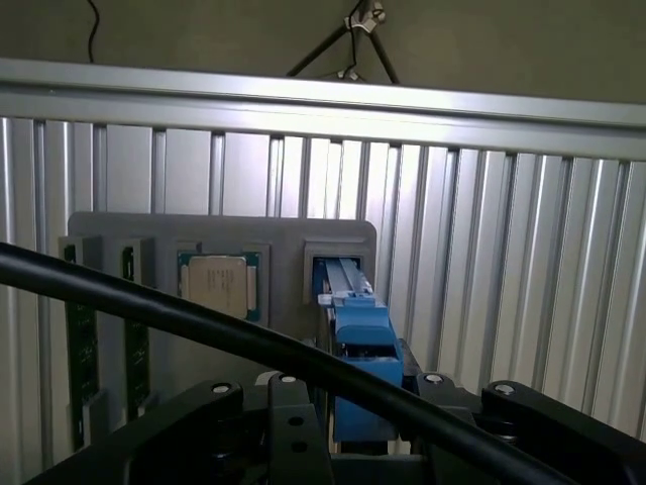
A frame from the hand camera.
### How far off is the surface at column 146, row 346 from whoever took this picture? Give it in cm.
I'd estimate 26.9cm.

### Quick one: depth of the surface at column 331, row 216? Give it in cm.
Around 27.2cm.

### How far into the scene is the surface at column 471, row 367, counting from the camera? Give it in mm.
That's 287mm.

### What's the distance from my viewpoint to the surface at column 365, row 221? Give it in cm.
Somewhere near 27.2cm.

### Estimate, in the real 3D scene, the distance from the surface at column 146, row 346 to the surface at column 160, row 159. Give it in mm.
Straight line: 127mm.

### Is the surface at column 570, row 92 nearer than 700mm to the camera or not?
no

